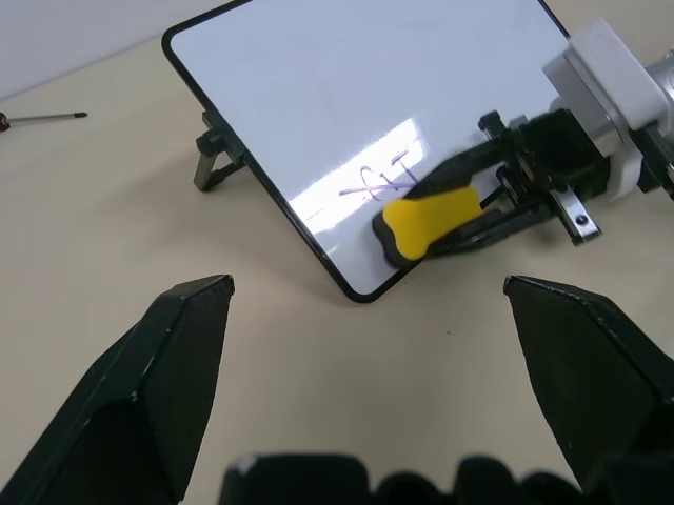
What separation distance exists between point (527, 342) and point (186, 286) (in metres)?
0.078

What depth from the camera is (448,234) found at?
0.238 metres

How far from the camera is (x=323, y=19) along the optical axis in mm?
282

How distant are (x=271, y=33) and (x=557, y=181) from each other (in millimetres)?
196

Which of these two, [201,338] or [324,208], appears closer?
[201,338]

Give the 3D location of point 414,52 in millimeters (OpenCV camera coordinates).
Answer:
(55, -148, 299)

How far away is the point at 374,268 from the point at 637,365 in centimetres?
19.1

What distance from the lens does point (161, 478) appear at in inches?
2.63

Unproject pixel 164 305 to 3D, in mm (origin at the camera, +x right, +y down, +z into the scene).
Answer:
(-31, 9, 74)

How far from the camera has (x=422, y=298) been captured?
25.0 cm

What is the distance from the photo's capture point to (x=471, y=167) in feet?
0.796

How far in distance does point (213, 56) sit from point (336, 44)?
83 mm

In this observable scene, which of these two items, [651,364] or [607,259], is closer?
[651,364]

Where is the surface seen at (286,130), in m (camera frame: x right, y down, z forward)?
(-0.031, -0.077, 0.254)

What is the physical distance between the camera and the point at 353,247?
25.1cm

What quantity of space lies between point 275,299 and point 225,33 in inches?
6.69

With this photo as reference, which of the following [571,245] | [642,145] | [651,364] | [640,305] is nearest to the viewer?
[651,364]

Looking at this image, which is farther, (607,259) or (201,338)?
(607,259)

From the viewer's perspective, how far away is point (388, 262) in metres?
0.255

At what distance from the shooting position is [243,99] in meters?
0.250

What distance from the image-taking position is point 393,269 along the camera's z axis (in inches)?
10.06

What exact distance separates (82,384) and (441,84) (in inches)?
11.85

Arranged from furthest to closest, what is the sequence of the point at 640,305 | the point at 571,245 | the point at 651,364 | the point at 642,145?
the point at 571,245
the point at 640,305
the point at 642,145
the point at 651,364
